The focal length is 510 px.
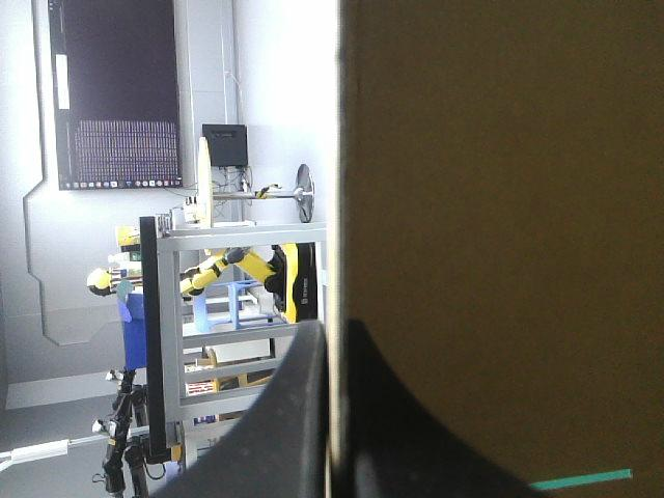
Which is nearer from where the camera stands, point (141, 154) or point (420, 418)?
point (420, 418)

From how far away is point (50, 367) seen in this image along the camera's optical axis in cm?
543.9

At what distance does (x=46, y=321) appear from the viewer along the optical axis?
5387 millimetres

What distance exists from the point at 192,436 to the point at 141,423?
18.9 cm

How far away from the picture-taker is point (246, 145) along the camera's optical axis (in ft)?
18.901

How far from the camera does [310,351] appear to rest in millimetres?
100

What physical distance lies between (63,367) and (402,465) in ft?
20.601

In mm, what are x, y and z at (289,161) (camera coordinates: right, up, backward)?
(-314, 516, -4230)

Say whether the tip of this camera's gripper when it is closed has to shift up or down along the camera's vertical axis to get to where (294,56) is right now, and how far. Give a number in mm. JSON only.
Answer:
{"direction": "up", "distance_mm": 1369}

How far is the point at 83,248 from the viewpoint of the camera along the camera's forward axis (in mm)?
5448

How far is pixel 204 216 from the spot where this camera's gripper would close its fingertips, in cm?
329.7

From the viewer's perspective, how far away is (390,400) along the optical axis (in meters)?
0.082

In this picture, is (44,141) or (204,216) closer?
(204,216)

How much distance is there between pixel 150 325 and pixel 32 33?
471.4 cm

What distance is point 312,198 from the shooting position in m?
3.717

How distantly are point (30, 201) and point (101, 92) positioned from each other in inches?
51.90

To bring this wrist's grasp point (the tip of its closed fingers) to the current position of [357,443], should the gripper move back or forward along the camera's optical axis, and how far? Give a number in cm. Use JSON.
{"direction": "back", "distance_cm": 4.8}

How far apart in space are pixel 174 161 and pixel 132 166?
1.440ft

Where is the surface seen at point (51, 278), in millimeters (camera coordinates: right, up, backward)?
(-2865, -570, -5366)

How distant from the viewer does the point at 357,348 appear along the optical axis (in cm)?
10.0

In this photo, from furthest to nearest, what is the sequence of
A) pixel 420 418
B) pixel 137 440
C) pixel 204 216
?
pixel 204 216
pixel 137 440
pixel 420 418

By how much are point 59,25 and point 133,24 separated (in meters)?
0.695

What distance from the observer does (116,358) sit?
18.505 ft

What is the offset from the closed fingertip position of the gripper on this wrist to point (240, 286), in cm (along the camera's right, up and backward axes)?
(-93.2, -64.0, -531.1)

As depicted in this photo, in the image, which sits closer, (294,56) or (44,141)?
(294,56)

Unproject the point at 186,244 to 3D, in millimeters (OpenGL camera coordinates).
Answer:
(-474, -69, -1717)

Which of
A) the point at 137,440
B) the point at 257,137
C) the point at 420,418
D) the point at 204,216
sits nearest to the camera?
the point at 420,418
